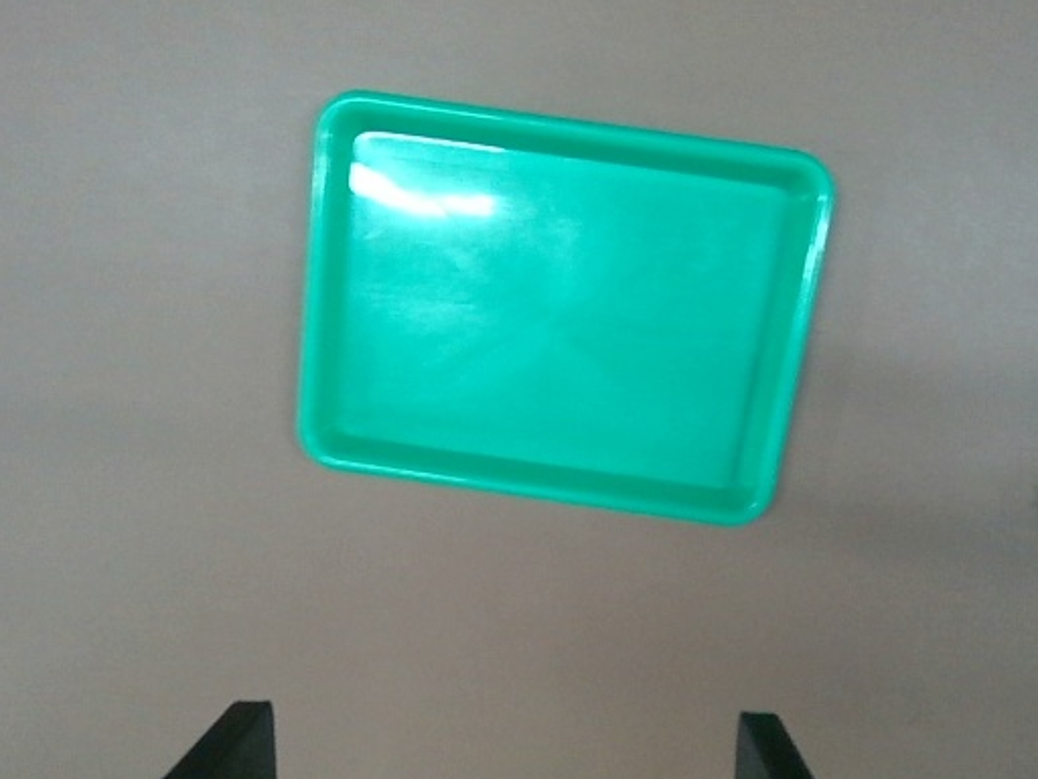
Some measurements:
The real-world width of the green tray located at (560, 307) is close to 33.5 cm.
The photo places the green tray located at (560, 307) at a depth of 54.8 cm.
